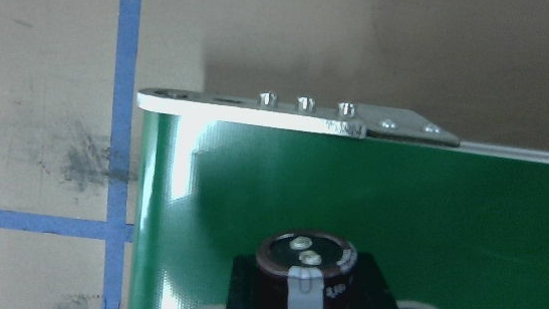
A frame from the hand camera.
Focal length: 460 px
[request] From fingertips to the capacitor, what's the distance?
[reply] 3 cm
